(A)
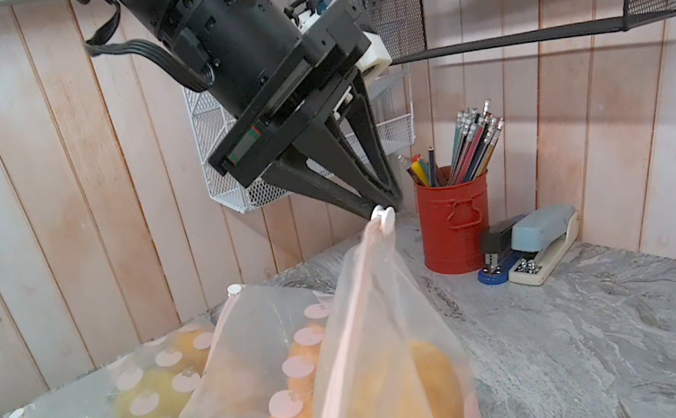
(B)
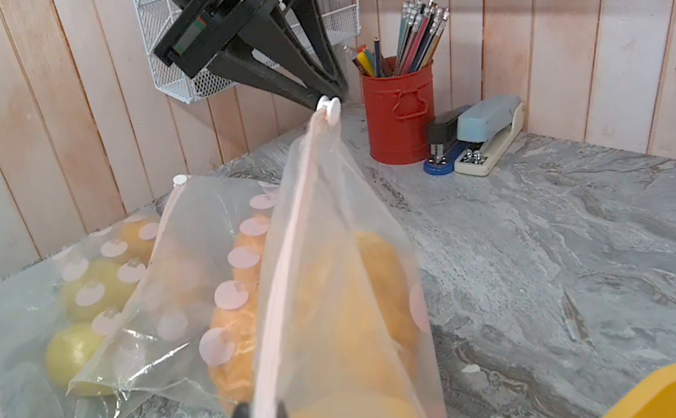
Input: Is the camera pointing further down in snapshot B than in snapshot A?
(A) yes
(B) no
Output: A
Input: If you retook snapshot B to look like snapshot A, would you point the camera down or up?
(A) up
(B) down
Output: A
